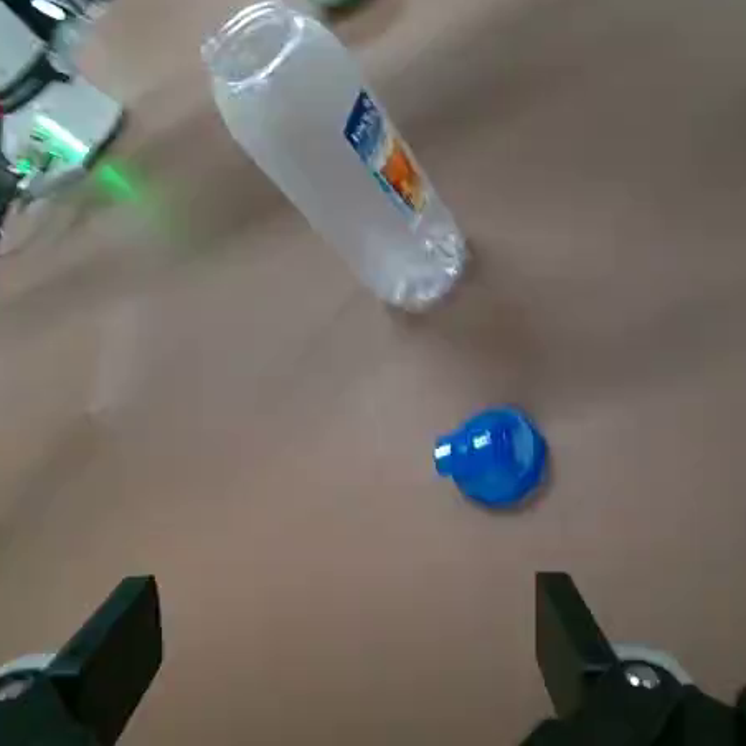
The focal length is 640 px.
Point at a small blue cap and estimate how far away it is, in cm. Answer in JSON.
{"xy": [494, 457], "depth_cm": 39.9}
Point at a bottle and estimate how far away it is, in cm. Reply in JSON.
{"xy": [296, 103], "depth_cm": 37.3}
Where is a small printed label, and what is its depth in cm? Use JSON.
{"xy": [373, 139], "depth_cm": 41.2}
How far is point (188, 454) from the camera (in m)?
0.57
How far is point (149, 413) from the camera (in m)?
0.63
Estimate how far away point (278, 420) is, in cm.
53.5
